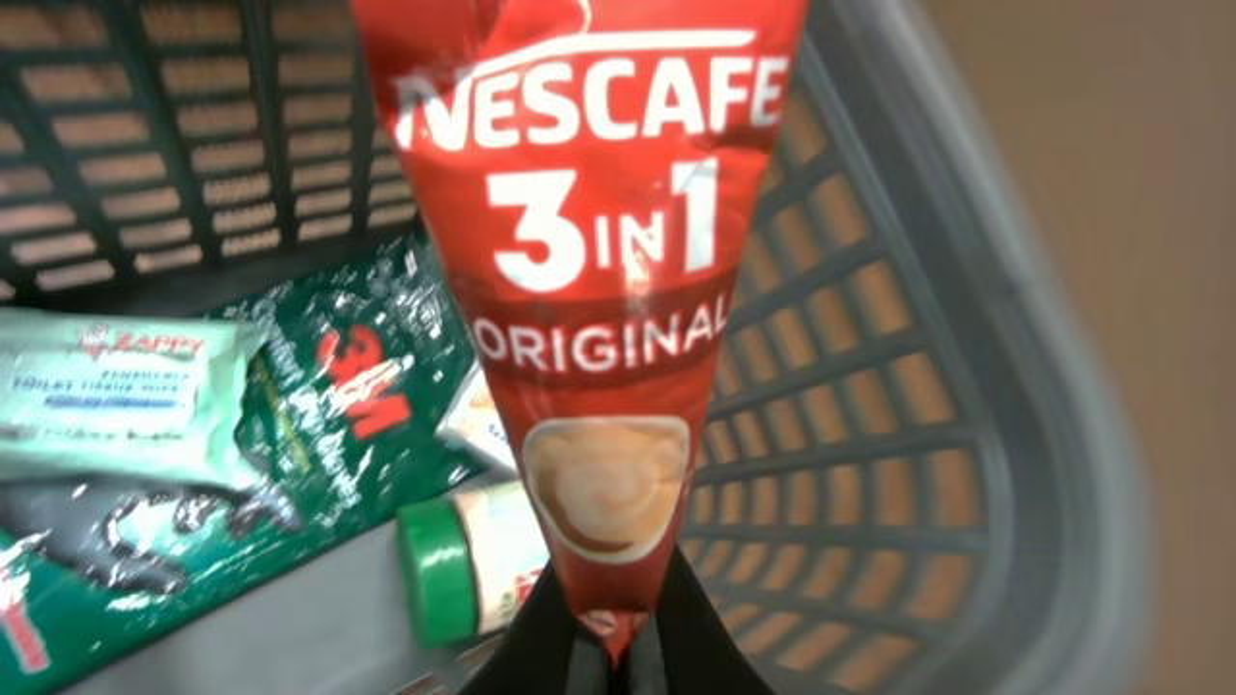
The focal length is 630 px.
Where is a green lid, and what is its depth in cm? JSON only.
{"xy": [439, 582], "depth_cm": 27.6}
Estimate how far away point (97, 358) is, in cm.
26.6
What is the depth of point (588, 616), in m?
0.069
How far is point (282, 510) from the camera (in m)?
0.298
